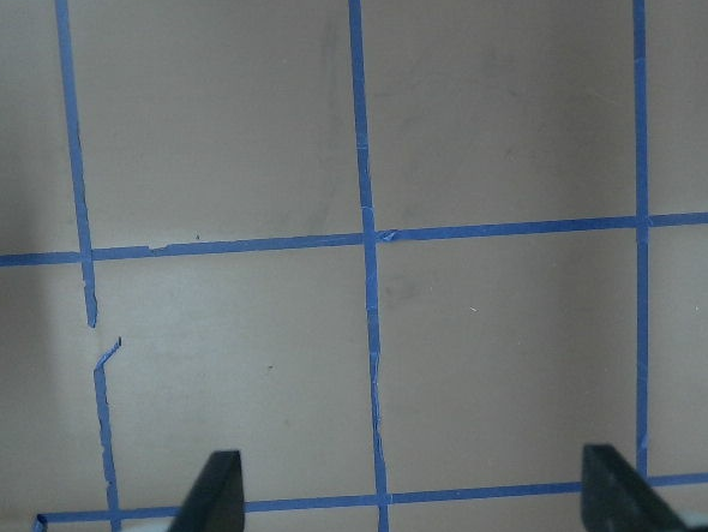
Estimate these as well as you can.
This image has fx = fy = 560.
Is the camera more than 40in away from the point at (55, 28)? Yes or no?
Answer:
no
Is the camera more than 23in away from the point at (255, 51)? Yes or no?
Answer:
no
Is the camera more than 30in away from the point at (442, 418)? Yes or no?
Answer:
no
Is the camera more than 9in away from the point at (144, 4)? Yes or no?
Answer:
yes
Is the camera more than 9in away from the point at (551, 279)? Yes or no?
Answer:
yes
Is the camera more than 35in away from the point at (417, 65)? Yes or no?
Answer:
no
